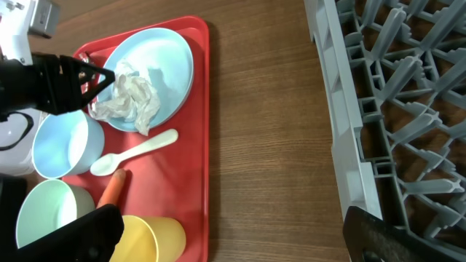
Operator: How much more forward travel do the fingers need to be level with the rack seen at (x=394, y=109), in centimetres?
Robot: Along the gripper's pointing direction, the rack seen at (x=394, y=109) lies ahead of the fingertips by 19.0 centimetres.
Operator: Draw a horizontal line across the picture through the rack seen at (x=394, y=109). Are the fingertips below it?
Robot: Yes.
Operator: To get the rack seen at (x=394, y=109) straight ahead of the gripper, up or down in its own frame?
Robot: In the gripper frame, the vertical direction toward the rack seen at (x=394, y=109) is down.
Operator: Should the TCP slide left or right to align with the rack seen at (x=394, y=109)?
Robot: In the photo, the rack seen at (x=394, y=109) is found to the right of the gripper.
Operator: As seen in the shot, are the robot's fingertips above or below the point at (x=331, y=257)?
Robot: The robot's fingertips appear above the point at (x=331, y=257) in the shot.
